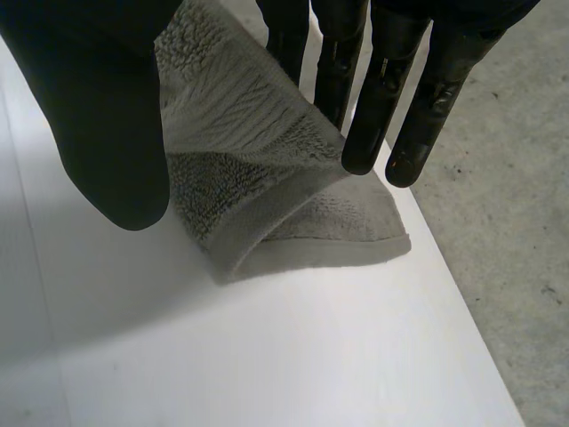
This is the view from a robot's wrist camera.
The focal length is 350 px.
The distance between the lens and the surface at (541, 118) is 47 cm.
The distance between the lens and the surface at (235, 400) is 16 cm.
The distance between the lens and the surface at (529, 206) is 48 cm.
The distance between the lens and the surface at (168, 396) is 14 cm.
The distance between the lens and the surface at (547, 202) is 47 cm.
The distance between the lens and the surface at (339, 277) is 27 cm.
